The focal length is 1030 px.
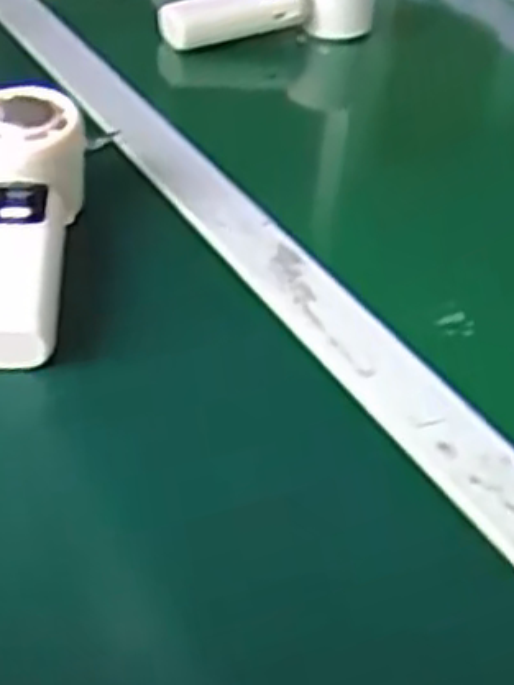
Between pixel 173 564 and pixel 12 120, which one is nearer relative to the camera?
pixel 12 120

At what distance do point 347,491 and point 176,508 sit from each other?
0.306ft

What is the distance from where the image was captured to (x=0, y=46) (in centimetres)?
74.2

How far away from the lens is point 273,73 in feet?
2.61

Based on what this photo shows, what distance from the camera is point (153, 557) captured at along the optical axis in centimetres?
57.4

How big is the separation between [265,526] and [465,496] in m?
0.19

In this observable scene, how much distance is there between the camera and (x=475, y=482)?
16.18 inches

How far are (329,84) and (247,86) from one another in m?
0.08

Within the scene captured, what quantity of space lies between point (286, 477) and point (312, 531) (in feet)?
0.12

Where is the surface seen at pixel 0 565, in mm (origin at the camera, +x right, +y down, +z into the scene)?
(-141, 123, 560)

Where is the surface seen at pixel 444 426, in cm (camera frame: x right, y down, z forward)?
(7.8, 3.5, 43.5)

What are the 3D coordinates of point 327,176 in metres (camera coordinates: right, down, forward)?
(0.078, -0.185, 1.163)

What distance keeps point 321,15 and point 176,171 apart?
9.20 inches

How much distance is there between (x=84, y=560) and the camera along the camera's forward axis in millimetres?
569

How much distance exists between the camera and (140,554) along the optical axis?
0.57 meters

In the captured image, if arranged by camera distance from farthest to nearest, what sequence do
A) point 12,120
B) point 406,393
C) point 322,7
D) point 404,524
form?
point 322,7 → point 404,524 → point 12,120 → point 406,393

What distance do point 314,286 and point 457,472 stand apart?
0.14m

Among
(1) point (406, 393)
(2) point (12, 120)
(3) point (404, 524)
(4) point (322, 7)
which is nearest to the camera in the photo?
(1) point (406, 393)

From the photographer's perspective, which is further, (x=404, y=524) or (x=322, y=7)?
(x=322, y=7)

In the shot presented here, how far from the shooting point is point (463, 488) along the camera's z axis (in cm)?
41.0

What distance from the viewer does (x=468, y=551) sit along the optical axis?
571 mm

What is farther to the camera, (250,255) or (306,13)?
(306,13)

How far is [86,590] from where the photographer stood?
1.885 ft
